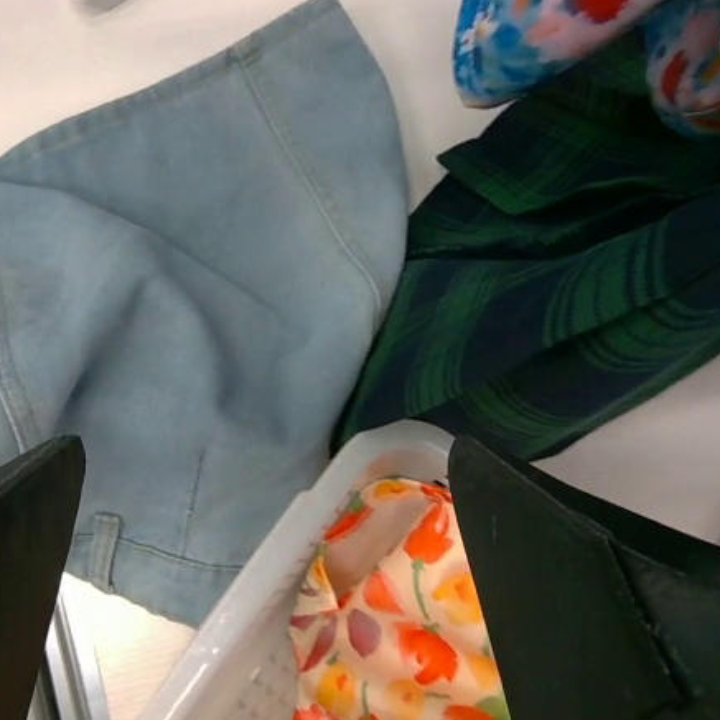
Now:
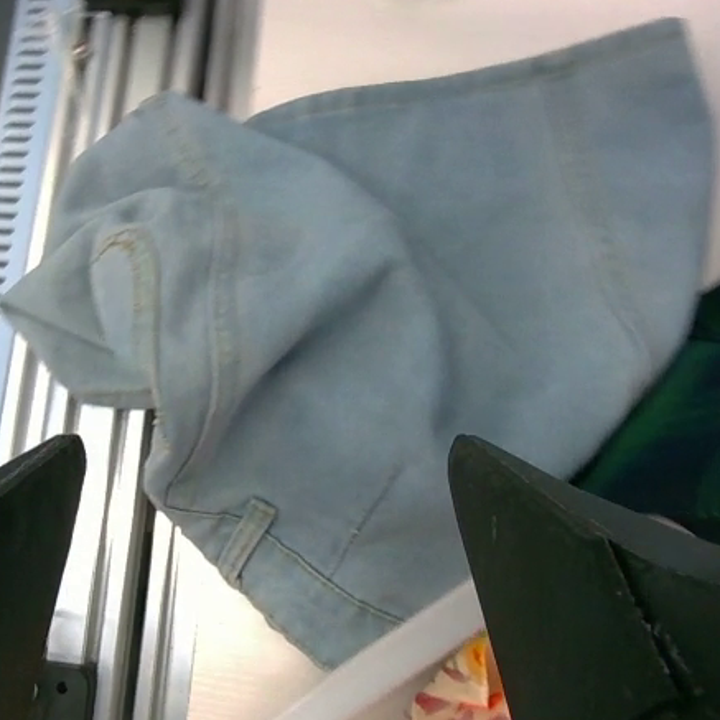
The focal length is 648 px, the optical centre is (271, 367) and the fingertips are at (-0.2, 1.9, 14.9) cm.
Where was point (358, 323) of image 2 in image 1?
[130, 340]
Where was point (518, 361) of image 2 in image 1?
[282, 323]
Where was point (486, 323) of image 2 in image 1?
[249, 298]
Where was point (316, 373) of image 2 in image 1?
[108, 393]
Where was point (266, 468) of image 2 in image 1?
[97, 486]
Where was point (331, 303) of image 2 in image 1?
[101, 333]
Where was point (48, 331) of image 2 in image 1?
out of view
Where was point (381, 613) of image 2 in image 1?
[232, 568]
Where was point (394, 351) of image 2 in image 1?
[168, 353]
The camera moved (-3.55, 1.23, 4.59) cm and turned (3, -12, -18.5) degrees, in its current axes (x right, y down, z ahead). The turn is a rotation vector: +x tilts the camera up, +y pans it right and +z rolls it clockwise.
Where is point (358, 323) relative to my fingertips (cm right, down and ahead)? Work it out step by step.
In image 1: (130, 340)
Lens distortion: small
Corrected for the turn = (130, 340) rotated by (-3, 12, 18.5) degrees = (276, 353)
Shift in x = 276 - 358 = -82 px
Pixels from centre = 276 - 271 = 5 px
Depth = (focal length * move right - pixels from centre * move ahead) / shift = (648 * (-3.55) - 5 * 4.59) / (-82) = (-2300.4 - 22.95) / (-82) = -2323.35 / (-82) = 28.3 cm
Right of the camera = (x - centre x) * depth / focal length = (358 - 271) * 28.3 / 648 = 3.8 cm
Down from the camera = (y - centre y) * depth / focal length = (323 - 367) * 28.3 / 648 = -1.9 cm
From the fingertips = (right, down, depth) - fingertips = (3.8, -1.9, 28.3) - (-0.2, 1.9, 14.9) = (4.0, -3.8, 13.4) cm
Would closing now pinch that exact spot? no
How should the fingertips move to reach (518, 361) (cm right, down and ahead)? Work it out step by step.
In image 1: (282, 323)
Lens distortion: small
Corrected for the turn = (282, 323) rotated by (-3, 12, 18.5) degrees = (426, 384)
Shift in x = 426 - 518 = -92 px
Pixels from centre = 426 - 271 = 155 px
Depth = (focal length * move right - pixels from centre * move ahead) / shift = (648 * (-3.55) - 155 * 4.59) / (-92) = (-2300.4 - 711.45) / (-92) = -3011.85 / (-92) = 32.7 cm
Right of the camera = (x - centre x) * depth / focal length = (518 - 271) * 32.7 / 648 = 12.5 cm
Down from the camera = (y - centre y) * depth / focal length = (361 - 367) * 32.7 / 648 = -0.3 cm
From the fingertips = (right, down, depth) - fingertips = (12.5, -0.3, 32.7) - (-0.2, 1.9, 14.9) = (12.7, -2.2, 17.8) cm
Would closing now pinch that exact spot? no
